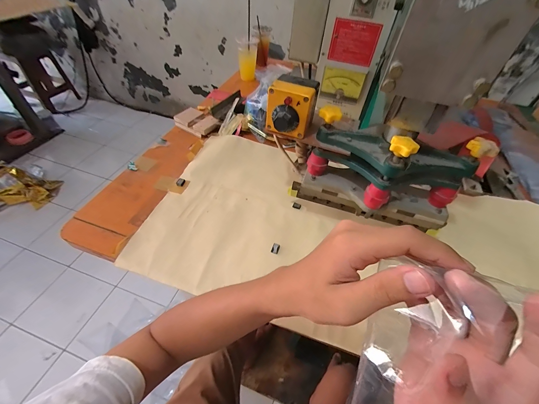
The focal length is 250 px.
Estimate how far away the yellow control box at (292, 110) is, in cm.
41.3
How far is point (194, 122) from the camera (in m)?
0.75
